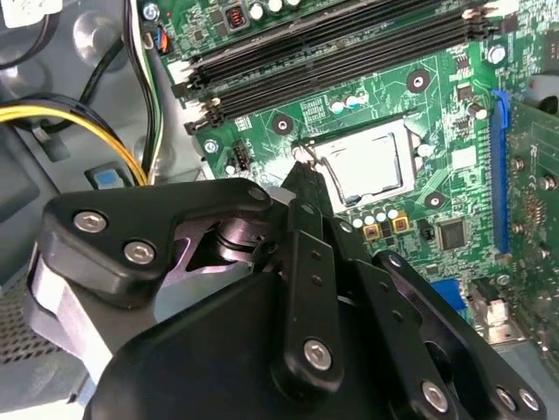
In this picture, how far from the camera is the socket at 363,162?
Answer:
It's about 20.1 centimetres away.
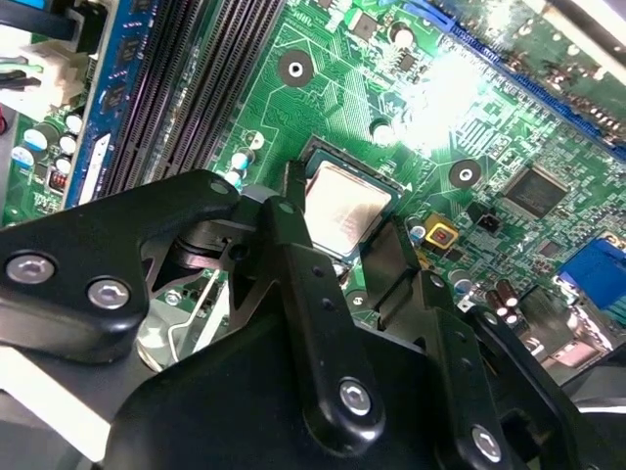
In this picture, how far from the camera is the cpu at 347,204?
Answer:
It's about 15.2 centimetres away.
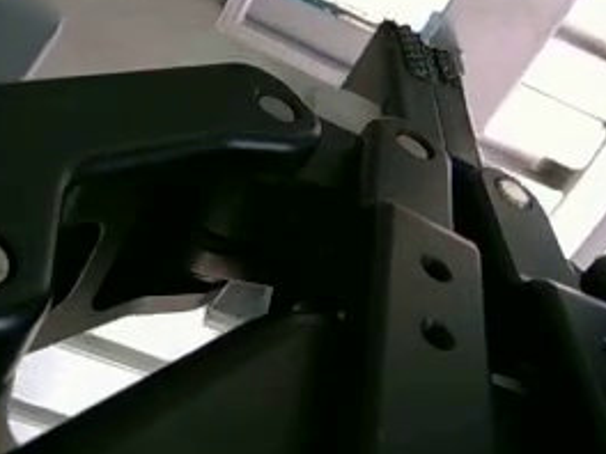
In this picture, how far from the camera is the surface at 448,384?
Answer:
It's about 8.0 centimetres away.
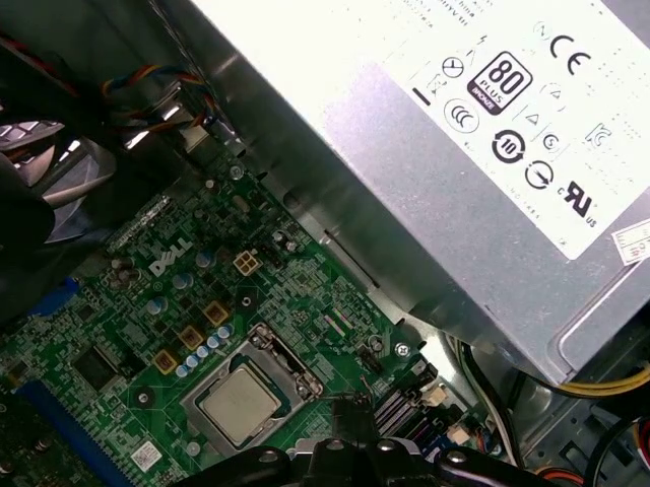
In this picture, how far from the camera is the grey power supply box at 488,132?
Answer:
It's about 8.1 centimetres away.
